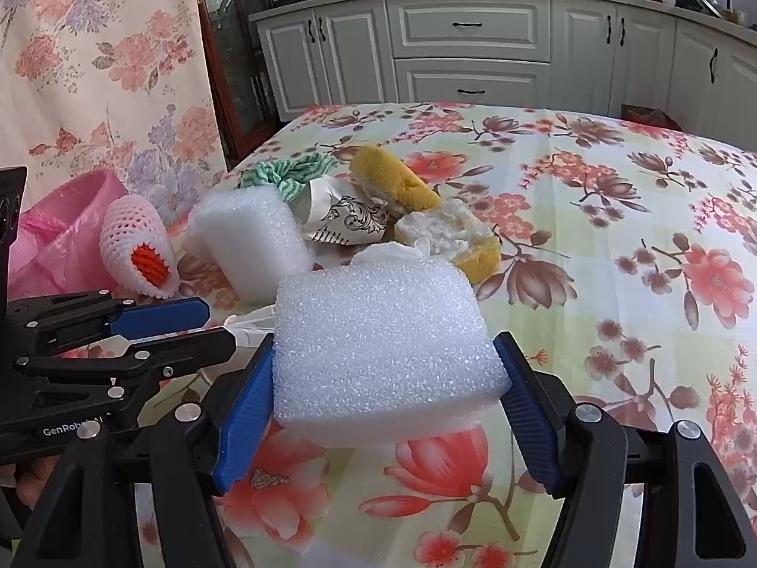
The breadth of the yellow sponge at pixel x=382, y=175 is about 1.2 inches.
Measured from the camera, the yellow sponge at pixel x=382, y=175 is 10.0 inches away.
